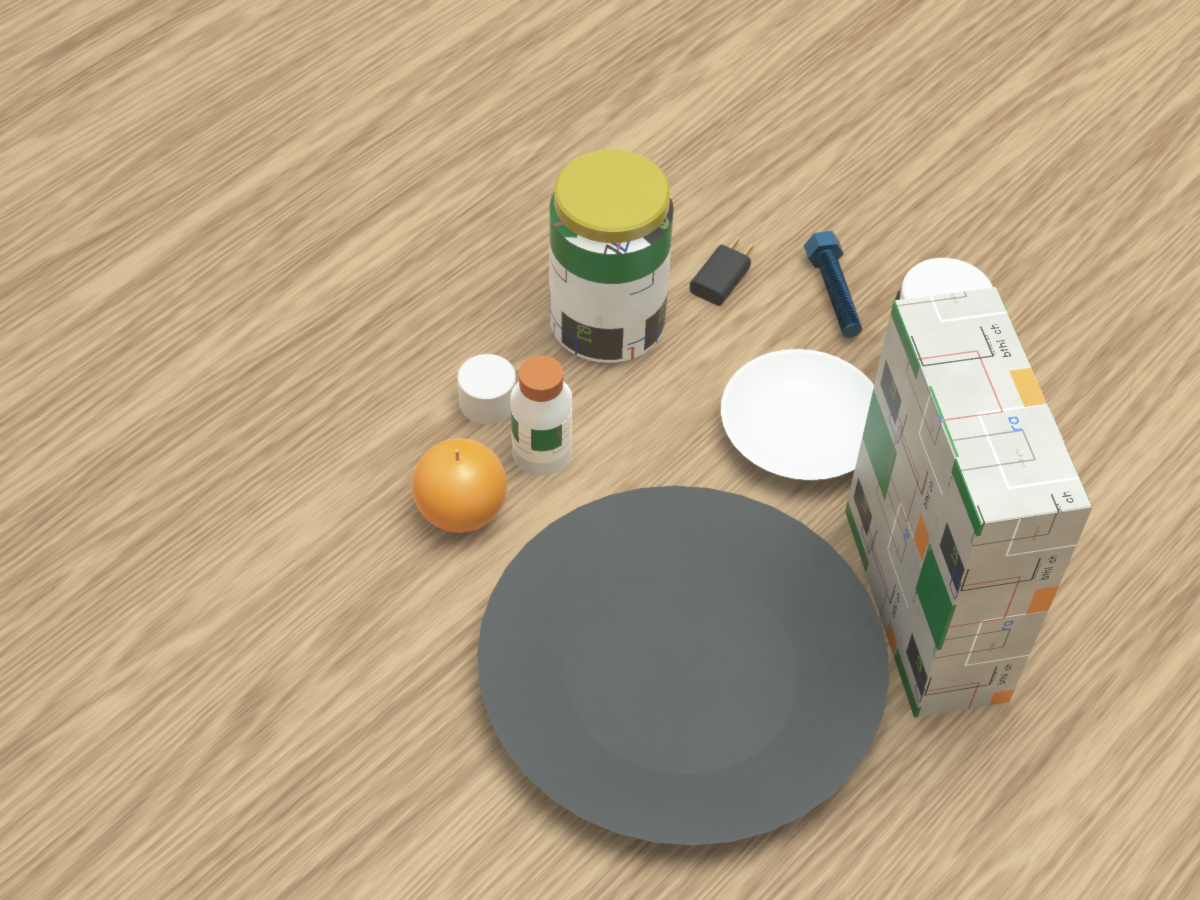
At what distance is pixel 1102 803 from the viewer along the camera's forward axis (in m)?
1.102

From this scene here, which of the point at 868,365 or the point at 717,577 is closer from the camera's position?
the point at 717,577

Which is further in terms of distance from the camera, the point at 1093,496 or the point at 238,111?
the point at 238,111

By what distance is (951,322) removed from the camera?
104.4cm

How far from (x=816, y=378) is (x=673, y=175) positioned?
239 mm

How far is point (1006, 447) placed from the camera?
989 mm

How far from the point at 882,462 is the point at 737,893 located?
0.931ft

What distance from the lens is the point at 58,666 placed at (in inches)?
45.10

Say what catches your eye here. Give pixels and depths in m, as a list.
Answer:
- box (961, 500): 0.983 m
- bolt (836, 285): 1.334 m

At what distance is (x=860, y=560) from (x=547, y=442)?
0.229m

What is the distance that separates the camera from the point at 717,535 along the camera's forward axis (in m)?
1.202

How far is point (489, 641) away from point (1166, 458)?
508 millimetres

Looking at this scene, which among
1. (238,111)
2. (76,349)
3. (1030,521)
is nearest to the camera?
(1030,521)

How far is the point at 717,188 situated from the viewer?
4.656ft

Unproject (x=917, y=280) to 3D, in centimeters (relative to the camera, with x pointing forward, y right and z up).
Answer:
(121.1, 21.8, 11.6)

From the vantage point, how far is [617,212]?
120.3 centimetres

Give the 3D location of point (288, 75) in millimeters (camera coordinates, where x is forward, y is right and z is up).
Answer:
(1489, -263, 316)

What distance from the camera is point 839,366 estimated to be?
128.5cm
